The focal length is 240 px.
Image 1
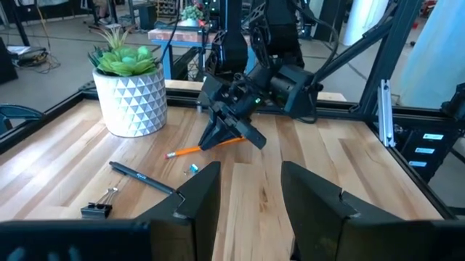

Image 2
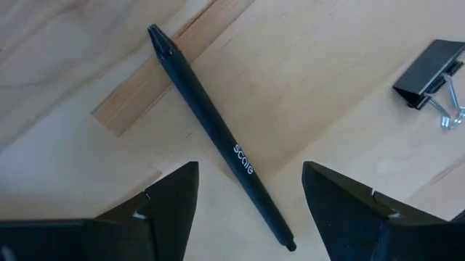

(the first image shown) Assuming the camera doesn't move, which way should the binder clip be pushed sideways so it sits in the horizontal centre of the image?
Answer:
Right
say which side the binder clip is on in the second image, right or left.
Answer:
Right
